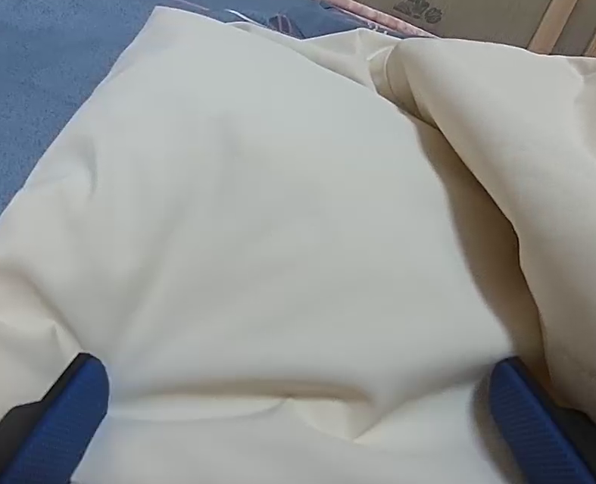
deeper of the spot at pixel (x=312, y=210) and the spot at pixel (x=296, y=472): The spot at pixel (x=312, y=210)
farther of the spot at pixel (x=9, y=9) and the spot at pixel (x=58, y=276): The spot at pixel (x=9, y=9)
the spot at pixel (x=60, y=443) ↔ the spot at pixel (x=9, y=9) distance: 284 millimetres
